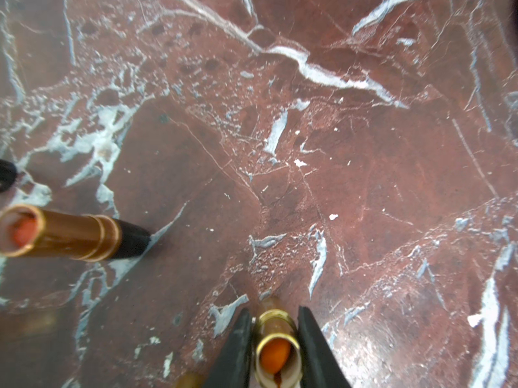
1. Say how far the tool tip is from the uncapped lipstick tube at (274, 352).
roughly 1.8 centimeters
